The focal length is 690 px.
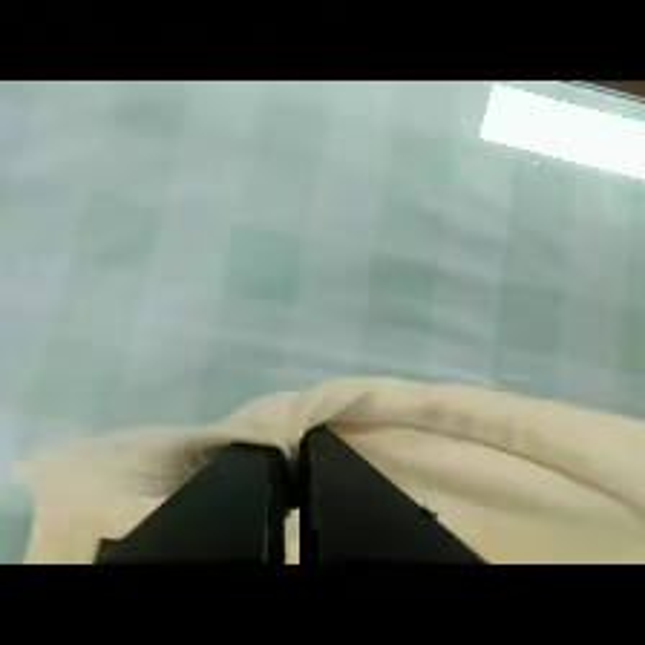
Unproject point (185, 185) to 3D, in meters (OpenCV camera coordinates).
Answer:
(-0.060, -0.078, 0.364)

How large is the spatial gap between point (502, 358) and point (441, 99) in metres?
0.155

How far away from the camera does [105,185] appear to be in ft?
1.169

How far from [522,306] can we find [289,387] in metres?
0.139

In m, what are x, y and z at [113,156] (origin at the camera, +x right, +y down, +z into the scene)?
(-0.097, -0.092, 0.360)

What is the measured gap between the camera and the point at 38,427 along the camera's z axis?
32.8 centimetres

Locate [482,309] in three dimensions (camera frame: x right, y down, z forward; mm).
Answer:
(100, -13, 379)

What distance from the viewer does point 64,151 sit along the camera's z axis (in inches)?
14.02

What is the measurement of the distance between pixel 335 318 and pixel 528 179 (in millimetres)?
145

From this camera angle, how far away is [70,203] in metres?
0.351

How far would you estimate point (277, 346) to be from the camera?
1.165 ft

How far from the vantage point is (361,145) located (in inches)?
15.23

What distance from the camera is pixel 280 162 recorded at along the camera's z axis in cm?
37.6

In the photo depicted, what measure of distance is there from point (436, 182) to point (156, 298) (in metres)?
0.168

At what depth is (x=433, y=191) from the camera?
1.276ft

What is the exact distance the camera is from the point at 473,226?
1.276 ft

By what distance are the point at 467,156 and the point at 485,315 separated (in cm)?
9.4

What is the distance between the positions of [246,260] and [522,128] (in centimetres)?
18.6
